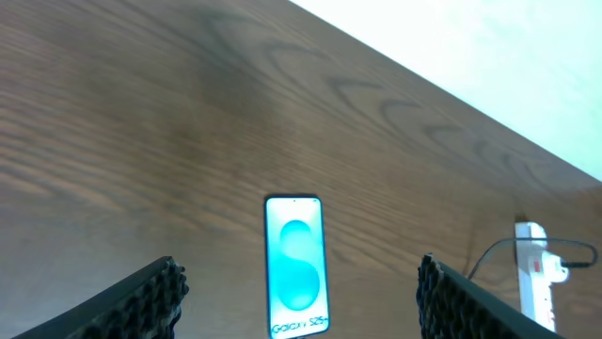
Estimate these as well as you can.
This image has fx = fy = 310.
Prompt: How far from the spot at pixel (23, 81) is the spot at pixel (253, 138)? Answer in meters.
Response: 0.224

Prompt: Ranking the spot at pixel (148, 178) and the spot at pixel (405, 73) by distance from the camera, which comes out farther?
Response: spot at pixel (405, 73)

Prompt: Which one is more distant from the lens: the spot at pixel (21, 197) or the spot at pixel (302, 120)?
Response: spot at pixel (302, 120)

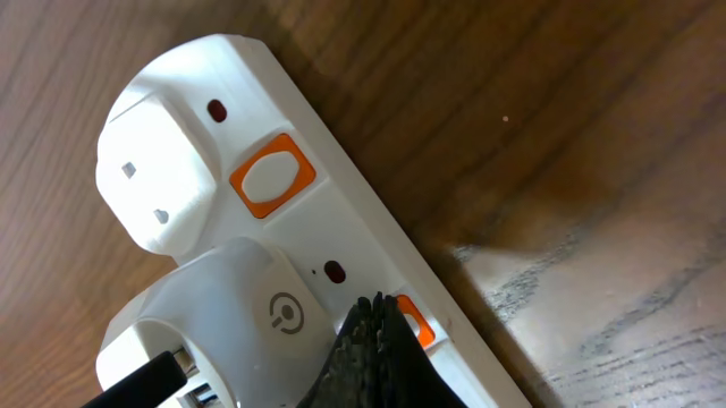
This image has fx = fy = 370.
Prompt: How far from the spot at pixel (699, 349) is the spot at pixel (582, 99)? Answer in meters.
Response: 0.069

Prompt: Ranking the spot at pixel (121, 122) and the spot at pixel (111, 26) by distance from the camera, which comes out farther?
Response: spot at pixel (111, 26)

Prompt: Which one is more distant from the lens: the spot at pixel (582, 99) or the spot at pixel (365, 178)?
Response: spot at pixel (365, 178)

